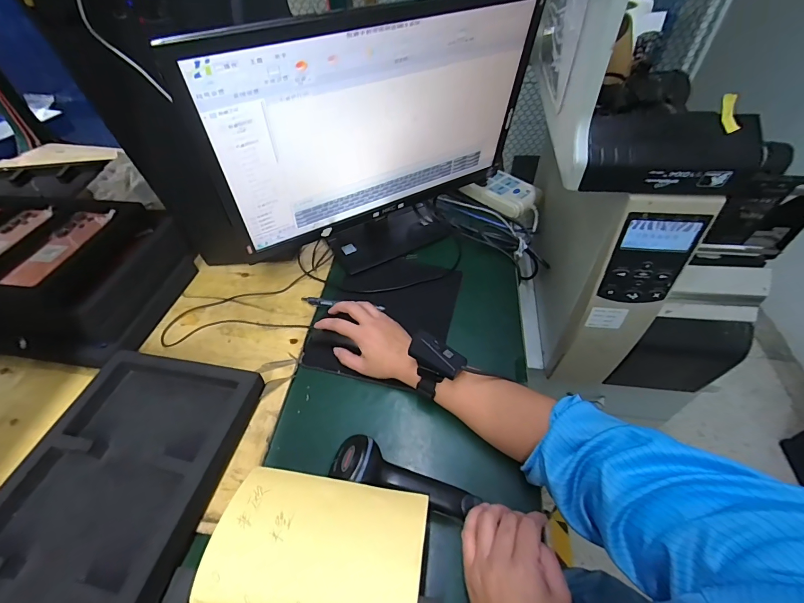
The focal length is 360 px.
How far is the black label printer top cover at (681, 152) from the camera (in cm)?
37.6
